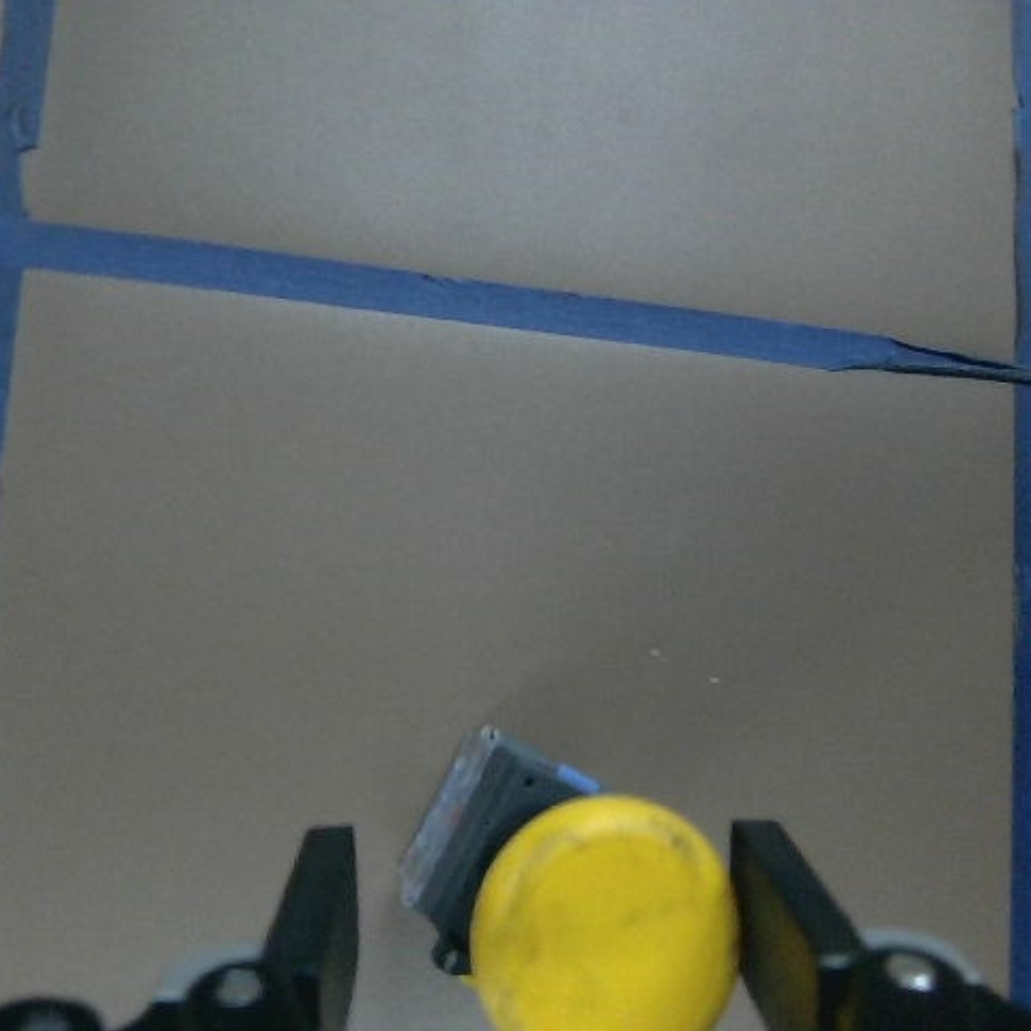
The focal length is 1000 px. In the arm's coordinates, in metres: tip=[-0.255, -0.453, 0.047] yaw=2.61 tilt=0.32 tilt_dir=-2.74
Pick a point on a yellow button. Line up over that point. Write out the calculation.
Yellow button: at (602, 922)
Going straight down, the gripper lands at: (539, 875)
Offset right in the image ≈ 0.001 m
Offset up in the image ≈ 0.000 m
Image right, in the arm's axes = (cos(yaw), sin(yaw)) = (cos(2.61), sin(2.61)) = (-0.862, 0.507)
Image up, in the arm's axes = (-sin(yaw), cos(yaw)) = (-0.507, -0.862)
Move = offset right × image right + offset up × image up = 0.001 × (-0.862, 0.507) + 0.000 × (-0.507, -0.862) = (-0.001, 0.001) m
New position = tip + move = (-0.255, -0.453) + (-0.001, 0.001) = (-0.256, -0.452) m
Length of the move = √((-0.001)² + 0.001²) = 0.001 m
Already lined up (within 0.02 m)? 0.001 < 0.02, so yes
